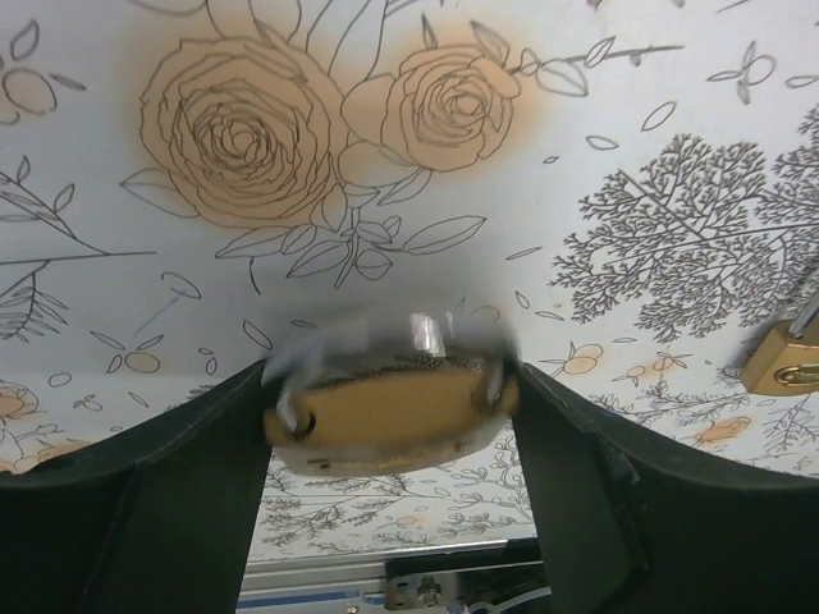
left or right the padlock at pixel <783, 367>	Right.
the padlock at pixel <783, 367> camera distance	6.2 in.
